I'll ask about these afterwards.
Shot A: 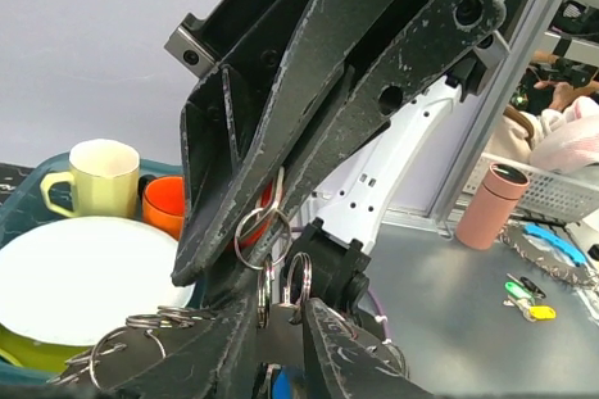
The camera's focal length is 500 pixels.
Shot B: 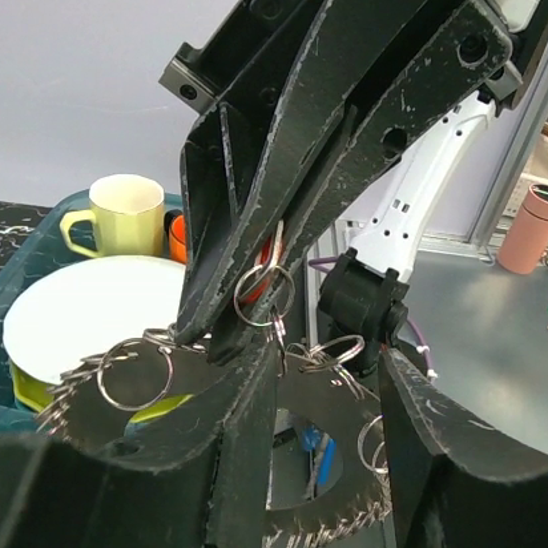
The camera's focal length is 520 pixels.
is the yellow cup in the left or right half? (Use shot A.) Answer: left
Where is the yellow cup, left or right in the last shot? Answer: left
